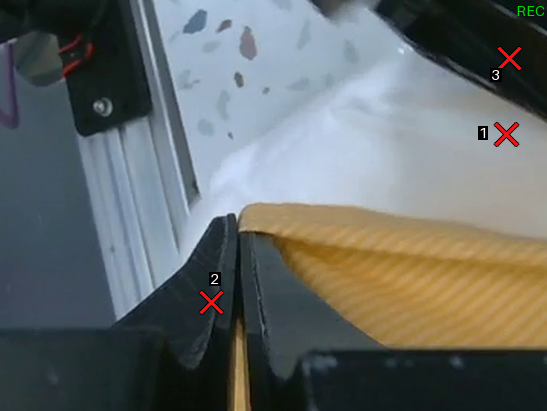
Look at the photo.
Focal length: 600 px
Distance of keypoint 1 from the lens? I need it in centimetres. 19.5 cm.
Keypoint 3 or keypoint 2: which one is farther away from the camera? Keypoint 3.
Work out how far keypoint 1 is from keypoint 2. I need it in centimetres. 13.8 cm.
